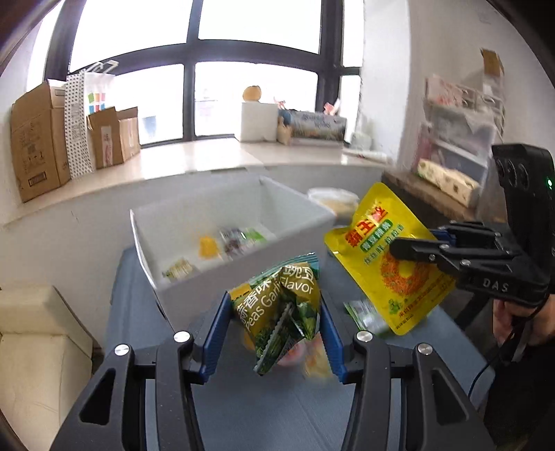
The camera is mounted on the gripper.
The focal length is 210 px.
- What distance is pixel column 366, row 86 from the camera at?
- About 70.9 cm from the camera.
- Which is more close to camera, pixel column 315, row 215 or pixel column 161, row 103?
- I'd say pixel column 315, row 215.
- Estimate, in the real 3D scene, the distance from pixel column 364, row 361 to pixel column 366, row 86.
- Approximately 105.0 cm.
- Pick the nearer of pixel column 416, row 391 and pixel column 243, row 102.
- Going with pixel column 416, row 391.
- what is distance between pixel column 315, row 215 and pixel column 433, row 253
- roughly 25.4 cm
